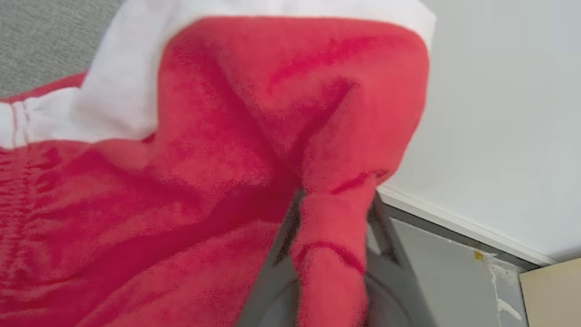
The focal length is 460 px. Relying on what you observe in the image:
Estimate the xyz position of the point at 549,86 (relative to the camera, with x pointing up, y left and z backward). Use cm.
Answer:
(8.1, -26.6, -44.0)

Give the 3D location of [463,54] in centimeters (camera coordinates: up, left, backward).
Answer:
(10.6, -16.6, -42.5)

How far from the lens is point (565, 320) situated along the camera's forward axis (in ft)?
2.204

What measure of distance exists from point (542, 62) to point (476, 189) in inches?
8.47

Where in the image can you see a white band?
[120,87]

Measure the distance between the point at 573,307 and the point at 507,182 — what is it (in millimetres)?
286

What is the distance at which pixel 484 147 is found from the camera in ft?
1.716

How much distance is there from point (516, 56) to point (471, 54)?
0.044 meters

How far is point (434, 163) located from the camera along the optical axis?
1.823ft

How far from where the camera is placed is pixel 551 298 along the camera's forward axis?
0.707 meters

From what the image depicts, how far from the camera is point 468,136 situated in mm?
510

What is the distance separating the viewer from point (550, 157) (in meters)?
0.523

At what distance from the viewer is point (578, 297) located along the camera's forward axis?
0.672m

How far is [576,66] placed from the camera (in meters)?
0.419

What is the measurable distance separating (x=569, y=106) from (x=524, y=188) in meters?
0.156
